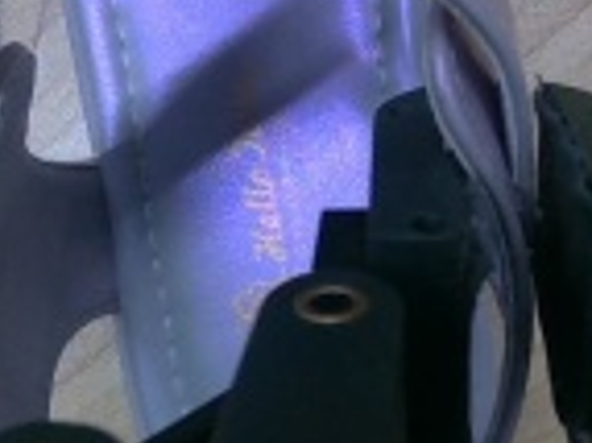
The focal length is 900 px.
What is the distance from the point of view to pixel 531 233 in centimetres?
9.0

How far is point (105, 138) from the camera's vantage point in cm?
13.8

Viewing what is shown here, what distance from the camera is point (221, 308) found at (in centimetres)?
13.7

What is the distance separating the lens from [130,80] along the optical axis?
5.35 inches

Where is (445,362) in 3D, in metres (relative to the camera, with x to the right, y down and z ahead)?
(0.013, 0.012, 0.079)

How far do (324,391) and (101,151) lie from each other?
8.2 cm

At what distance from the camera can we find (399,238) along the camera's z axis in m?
0.078

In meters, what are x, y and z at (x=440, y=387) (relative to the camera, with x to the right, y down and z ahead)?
(0.013, 0.014, 0.079)

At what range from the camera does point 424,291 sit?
0.078 m

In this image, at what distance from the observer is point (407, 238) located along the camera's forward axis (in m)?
0.078

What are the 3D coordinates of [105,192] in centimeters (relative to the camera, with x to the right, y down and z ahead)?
(-2.7, -0.5, 13.5)

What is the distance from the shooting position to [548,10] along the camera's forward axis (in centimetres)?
13.9

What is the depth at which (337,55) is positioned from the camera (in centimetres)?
13.4
